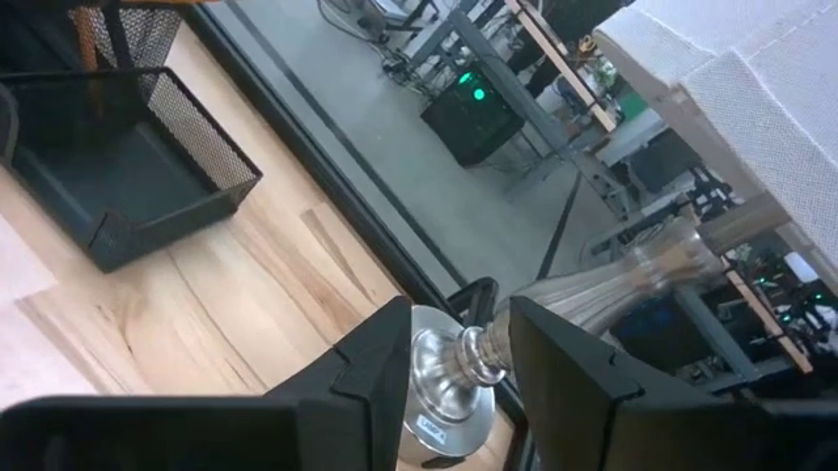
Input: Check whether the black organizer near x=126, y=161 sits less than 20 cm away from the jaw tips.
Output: No.
